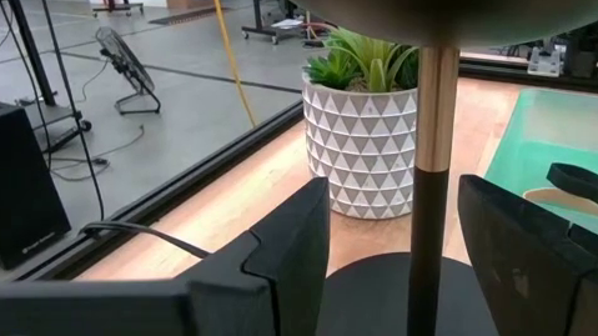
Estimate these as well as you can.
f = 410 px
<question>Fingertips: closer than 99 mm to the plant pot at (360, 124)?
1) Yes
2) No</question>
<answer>2) No</answer>
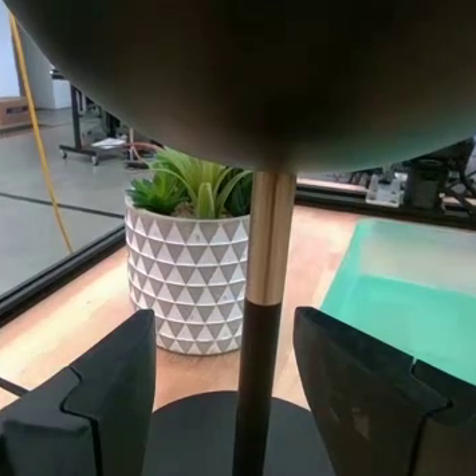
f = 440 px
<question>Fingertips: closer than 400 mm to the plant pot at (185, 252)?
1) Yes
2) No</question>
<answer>1) Yes</answer>
